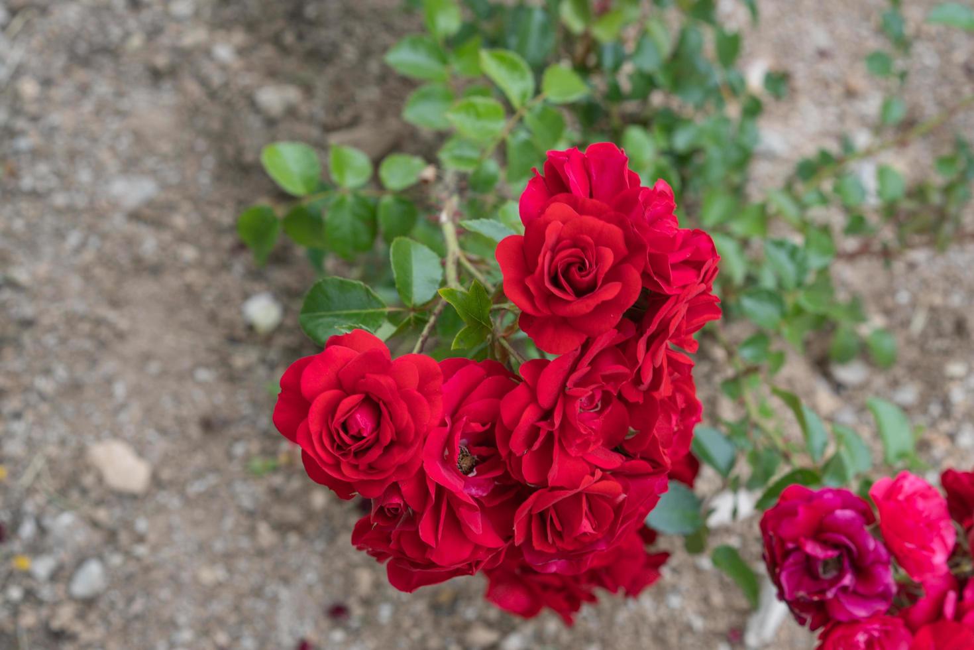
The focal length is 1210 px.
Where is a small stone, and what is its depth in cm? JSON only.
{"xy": [120, 466], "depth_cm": 63.3}
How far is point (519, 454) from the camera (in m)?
0.358
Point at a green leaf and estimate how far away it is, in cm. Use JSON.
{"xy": [340, 309], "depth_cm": 41.7}
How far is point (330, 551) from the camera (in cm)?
63.8
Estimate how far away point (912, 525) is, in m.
0.417
